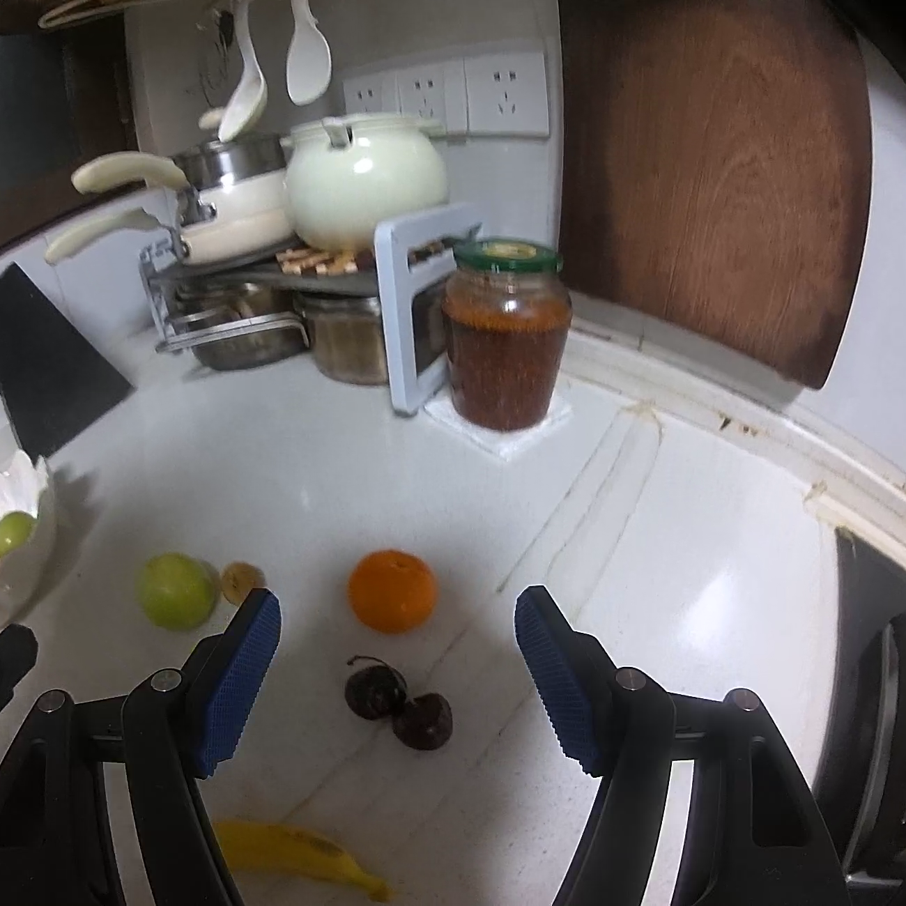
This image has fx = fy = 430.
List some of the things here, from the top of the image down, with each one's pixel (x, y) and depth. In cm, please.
- glass jar: [507, 311]; 27.5 cm
- green apple: [175, 591]; 21.6 cm
- orange fruit: [391, 592]; 21.1 cm

